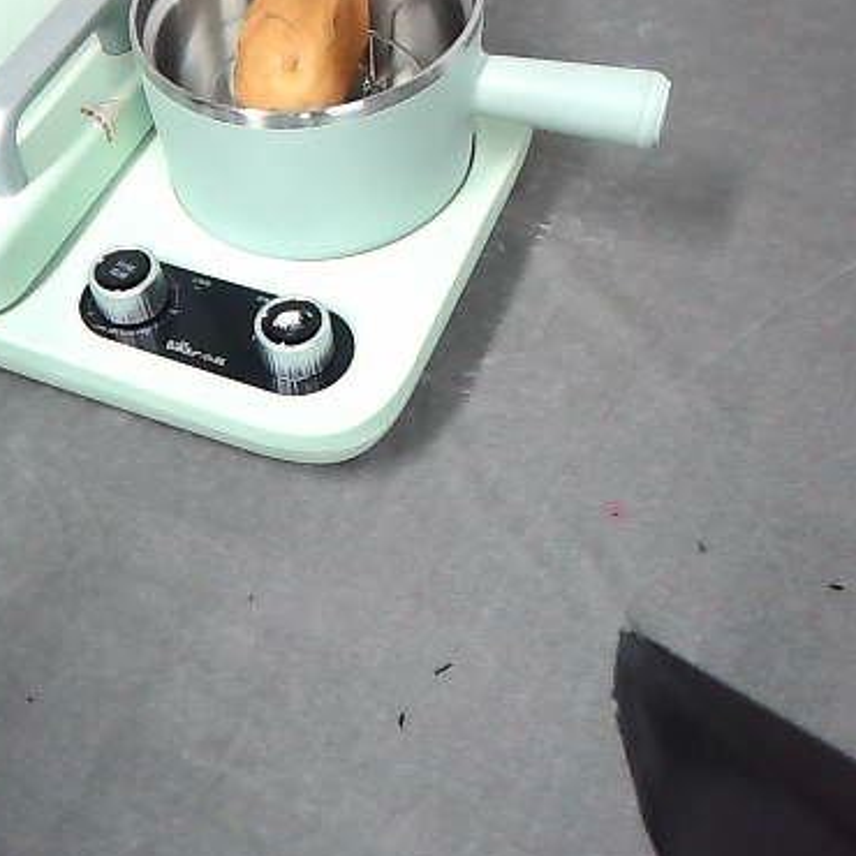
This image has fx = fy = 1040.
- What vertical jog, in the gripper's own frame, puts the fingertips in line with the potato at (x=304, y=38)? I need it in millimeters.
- In the gripper frame, the vertical correction needed to align with the potato at (x=304, y=38) is 64 millimeters up.
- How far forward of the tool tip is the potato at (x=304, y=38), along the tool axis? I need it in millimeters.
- In the gripper's forward direction, the gap from the tips to the potato at (x=304, y=38) measures 378 millimeters.
